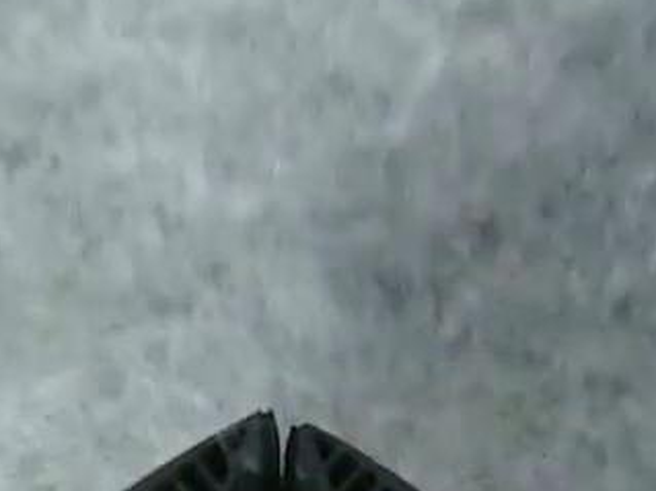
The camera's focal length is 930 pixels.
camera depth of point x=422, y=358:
15.5 centimeters
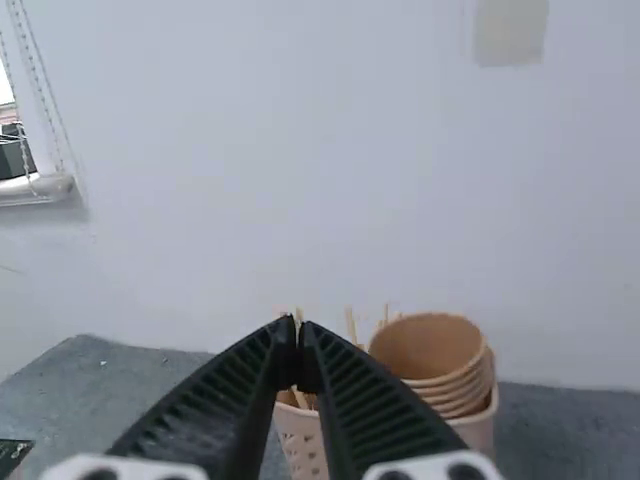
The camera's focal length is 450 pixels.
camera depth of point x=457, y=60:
41.1 centimeters
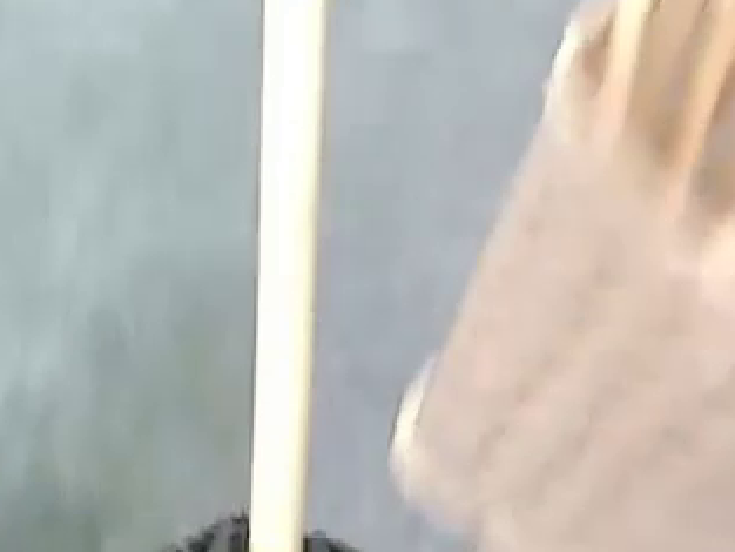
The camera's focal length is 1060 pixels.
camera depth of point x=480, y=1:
47.2 centimeters
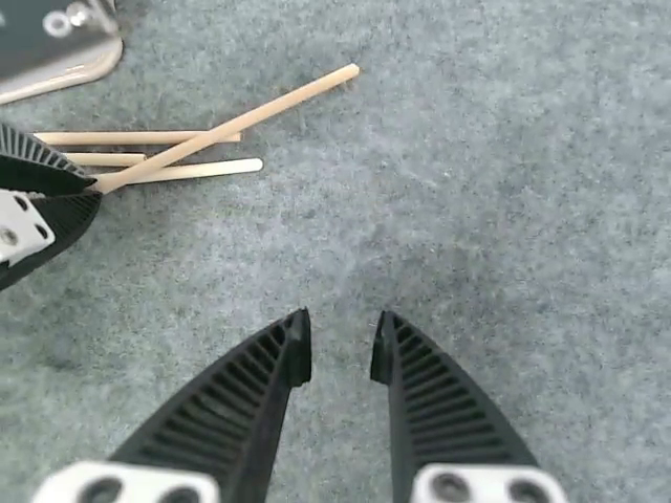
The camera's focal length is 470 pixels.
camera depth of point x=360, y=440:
17.8 centimeters
